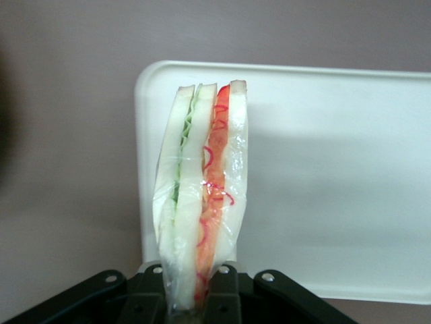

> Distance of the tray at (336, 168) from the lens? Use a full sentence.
The z-distance from the camera to the tray at (336, 168) is 285 millimeters.
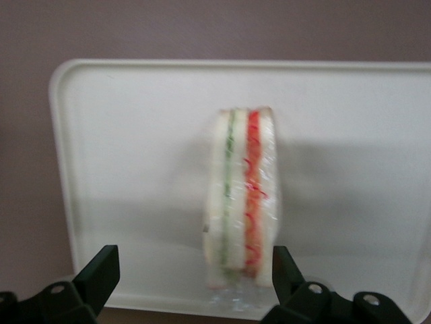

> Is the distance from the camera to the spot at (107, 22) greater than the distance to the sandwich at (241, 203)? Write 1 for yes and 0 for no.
1
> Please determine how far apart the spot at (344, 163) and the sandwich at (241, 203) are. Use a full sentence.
Going straight from the spot at (344, 163) to the sandwich at (241, 203) covers 120 millimeters.
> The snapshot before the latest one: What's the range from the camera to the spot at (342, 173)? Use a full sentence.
The spot at (342, 173) appears at a camera distance of 286 millimeters.
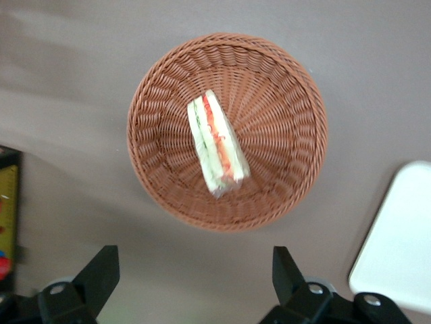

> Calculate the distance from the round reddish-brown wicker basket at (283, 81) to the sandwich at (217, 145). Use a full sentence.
From the round reddish-brown wicker basket at (283, 81) to the sandwich at (217, 145) it is 140 millimeters.
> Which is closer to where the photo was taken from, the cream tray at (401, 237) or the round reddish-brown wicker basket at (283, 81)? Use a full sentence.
Measured from the camera, the closer of the cream tray at (401, 237) and the round reddish-brown wicker basket at (283, 81) is the round reddish-brown wicker basket.
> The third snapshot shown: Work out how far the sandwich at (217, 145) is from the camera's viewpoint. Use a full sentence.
From the look of it, the sandwich at (217, 145) is 339 millimeters from the camera.
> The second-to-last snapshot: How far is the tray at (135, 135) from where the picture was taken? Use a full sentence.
The range from the camera to the tray at (135, 135) is 254 millimeters.
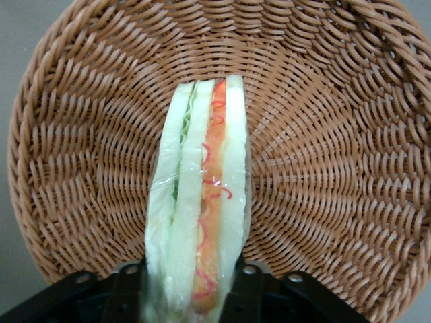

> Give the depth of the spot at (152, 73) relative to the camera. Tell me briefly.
The depth of the spot at (152, 73) is 199 millimeters.
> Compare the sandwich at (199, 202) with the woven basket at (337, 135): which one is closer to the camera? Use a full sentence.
In this photo, of the sandwich at (199, 202) and the woven basket at (337, 135), the one closer to the camera is the sandwich.
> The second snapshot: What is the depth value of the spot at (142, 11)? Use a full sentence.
From where the picture was taken, the spot at (142, 11) is about 225 millimeters away.
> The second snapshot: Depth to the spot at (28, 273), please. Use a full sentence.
Measured from the camera, the spot at (28, 273) is 309 millimeters away.
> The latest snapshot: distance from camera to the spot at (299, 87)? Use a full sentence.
From where the picture was taken, the spot at (299, 87) is about 195 millimeters away.
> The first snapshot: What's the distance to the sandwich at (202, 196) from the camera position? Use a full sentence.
The z-distance from the camera to the sandwich at (202, 196) is 125 millimeters.
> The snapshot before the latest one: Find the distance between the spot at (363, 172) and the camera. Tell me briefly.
The depth of the spot at (363, 172) is 434 millimeters.
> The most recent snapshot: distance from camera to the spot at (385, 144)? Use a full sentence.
The range from the camera to the spot at (385, 144) is 181 millimeters.
